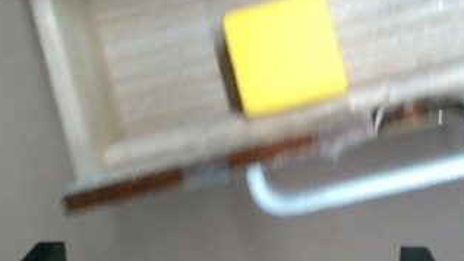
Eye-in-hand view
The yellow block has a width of 2.0 inches.
